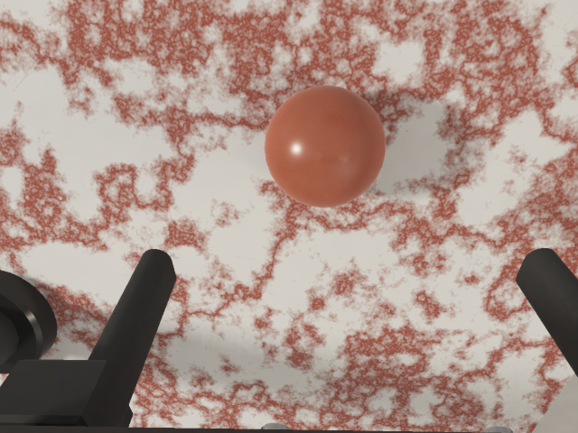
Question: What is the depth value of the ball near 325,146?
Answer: I'd say 7.0 in.

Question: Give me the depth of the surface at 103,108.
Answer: Close to 9.8 in.

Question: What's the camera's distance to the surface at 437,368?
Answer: Its depth is about 11.7 in.

